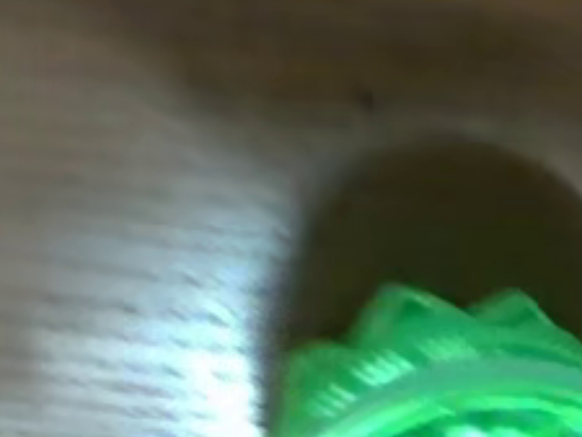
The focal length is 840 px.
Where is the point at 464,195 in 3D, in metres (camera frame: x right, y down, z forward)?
(0.022, -0.003, 0.106)

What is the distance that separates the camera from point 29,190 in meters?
0.105

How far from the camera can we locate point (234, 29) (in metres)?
0.098

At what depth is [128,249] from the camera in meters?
0.108

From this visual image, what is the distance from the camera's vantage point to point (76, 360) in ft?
0.372

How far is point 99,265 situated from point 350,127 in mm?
37

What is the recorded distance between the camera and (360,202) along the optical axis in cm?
10.7

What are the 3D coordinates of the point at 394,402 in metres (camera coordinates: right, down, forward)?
(0.011, 0.019, 0.089)

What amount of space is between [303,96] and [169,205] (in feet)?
0.071

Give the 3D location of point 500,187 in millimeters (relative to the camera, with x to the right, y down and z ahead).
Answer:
(27, -4, 106)

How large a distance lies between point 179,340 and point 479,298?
0.040m

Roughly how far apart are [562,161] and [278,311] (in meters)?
0.041

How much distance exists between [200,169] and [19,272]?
0.090 ft

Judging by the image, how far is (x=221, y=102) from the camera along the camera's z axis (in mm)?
101

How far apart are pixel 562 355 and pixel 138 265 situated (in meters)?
0.053

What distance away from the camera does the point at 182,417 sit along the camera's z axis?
11.7 centimetres

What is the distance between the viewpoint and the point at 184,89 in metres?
0.101

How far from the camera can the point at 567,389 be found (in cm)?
8.7
